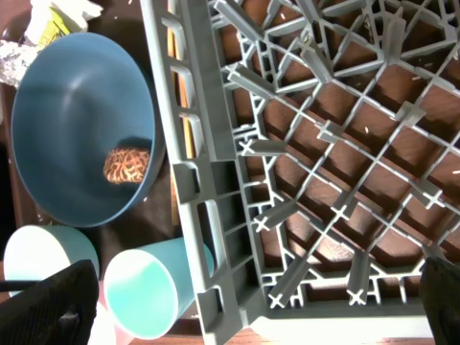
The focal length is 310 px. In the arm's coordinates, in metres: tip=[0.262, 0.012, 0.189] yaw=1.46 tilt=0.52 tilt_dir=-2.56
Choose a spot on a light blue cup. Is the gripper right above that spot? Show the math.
Light blue cup: at (147, 278)
Spot straight below the gripper: (335, 206)
Offset right in the image ≈ -0.170 m
Offset up in the image ≈ -0.074 m
Image right, in the arm's axes = (cos(yaw), sin(yaw)) = (cos(1.46), sin(1.46)) = (0.111, 0.994)
Image up, in the arm's axes = (-sin(yaw), cos(yaw)) = (-0.994, 0.111)
Move = offset right × image right + offset up × image up = -0.170 × (0.111, 0.994) + (-0.074) × (-0.994, 0.111) = (0.055, -0.177) m
Goal = tip + move = (0.262, 0.012) + (0.055, -0.177) = (0.317, -0.165) m
Distance to move = √(0.055² + (-0.177)²) = 0.185 m
Lined up (within 0.02 m)? 0.185 ≥ 0.02, so no
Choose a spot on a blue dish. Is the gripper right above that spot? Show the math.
Blue dish: at (83, 111)
Spot straight below the gripper: (335, 206)
Offset right in the image ≈ -0.308 m
Offset up in the image ≈ 0.097 m
Image right, in the arm's axes = (cos(yaw), sin(yaw)) = (cos(1.46), sin(1.46)) = (0.111, 0.994)
Image up, in the arm's axes = (-sin(yaw), cos(yaw)) = (-0.994, 0.111)
Move = offset right × image right + offset up × image up = -0.308 × (0.111, 0.994) + 0.097 × (-0.994, 0.111) = (-0.131, -0.295) m
Goal = tip + move = (0.262, 0.012) + (-0.131, -0.295) = (0.131, -0.283) m
Distance to move = √((-0.131)² + (-0.295)²) = 0.323 m
Lined up (within 0.02 m)? 0.323 ≥ 0.02, so no
